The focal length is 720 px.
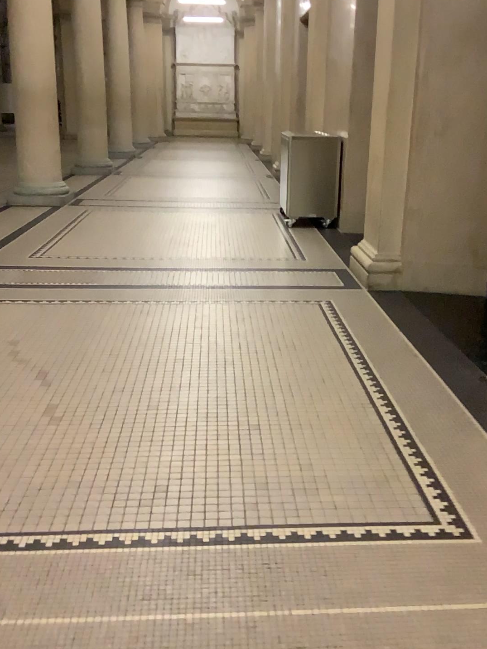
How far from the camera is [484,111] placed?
4861 millimetres

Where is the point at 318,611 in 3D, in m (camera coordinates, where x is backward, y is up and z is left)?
(-1.94, -0.77, -0.20)

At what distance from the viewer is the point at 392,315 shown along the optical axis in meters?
4.60

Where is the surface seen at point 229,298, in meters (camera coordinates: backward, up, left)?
(-4.92, 0.18, 0.09)

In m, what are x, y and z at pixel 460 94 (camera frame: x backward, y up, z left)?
(-4.83, 1.58, -1.50)

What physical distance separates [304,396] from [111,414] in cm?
87

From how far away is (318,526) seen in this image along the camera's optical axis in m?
2.32

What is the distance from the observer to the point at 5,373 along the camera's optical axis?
3.59m

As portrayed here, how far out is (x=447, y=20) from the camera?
4723 millimetres

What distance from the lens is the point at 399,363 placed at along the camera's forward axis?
3.76 metres

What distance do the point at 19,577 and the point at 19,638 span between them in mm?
244

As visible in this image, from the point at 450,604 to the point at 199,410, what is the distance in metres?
1.47

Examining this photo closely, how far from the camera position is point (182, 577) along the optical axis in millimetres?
2079

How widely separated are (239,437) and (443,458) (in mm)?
802

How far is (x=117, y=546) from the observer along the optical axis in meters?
2.21

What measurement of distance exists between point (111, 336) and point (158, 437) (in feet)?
4.39

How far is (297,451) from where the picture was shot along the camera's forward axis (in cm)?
281
